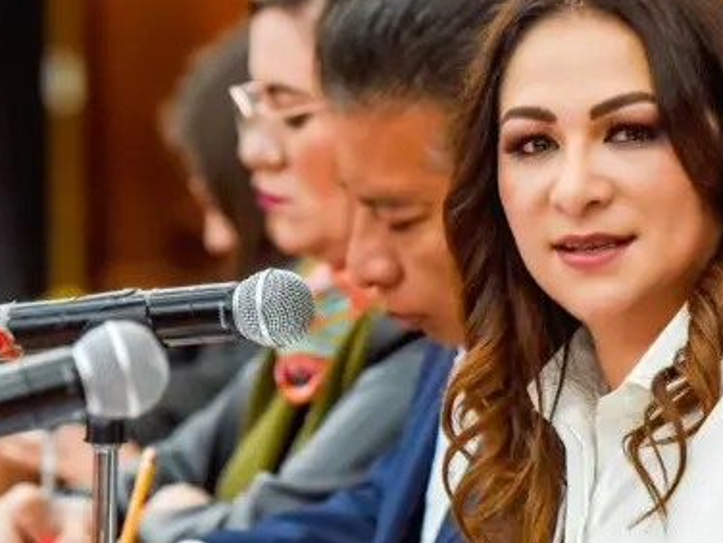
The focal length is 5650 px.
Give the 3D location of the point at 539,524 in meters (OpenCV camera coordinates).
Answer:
(0.16, 0.23, 5.05)

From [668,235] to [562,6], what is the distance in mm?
241

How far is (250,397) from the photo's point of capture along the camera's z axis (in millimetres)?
7794

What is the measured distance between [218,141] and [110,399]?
5.19 metres

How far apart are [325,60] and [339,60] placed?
5 centimetres

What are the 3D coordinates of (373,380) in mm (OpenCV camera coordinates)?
(15, 132, 6872)

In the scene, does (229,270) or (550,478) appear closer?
(550,478)

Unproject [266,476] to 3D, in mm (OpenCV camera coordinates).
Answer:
(-117, 252, 6958)

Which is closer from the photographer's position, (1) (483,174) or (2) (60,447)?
(1) (483,174)

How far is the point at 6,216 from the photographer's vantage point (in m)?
13.7

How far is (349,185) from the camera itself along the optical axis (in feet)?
19.7

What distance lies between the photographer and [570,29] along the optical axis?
488 cm

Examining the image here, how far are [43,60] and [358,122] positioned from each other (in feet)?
25.5

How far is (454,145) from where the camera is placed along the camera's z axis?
516cm

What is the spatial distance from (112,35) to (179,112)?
17.4 feet

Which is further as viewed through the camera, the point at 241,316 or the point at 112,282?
the point at 112,282

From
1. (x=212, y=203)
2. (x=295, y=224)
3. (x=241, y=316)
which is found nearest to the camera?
(x=241, y=316)

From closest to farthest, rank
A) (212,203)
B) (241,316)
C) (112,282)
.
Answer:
1. (241,316)
2. (212,203)
3. (112,282)

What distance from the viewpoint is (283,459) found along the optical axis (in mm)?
7368

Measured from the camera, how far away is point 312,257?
7621 mm

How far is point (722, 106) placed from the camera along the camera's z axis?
4.84 m

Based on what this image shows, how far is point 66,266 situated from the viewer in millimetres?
13664

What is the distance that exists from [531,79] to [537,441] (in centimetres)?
37
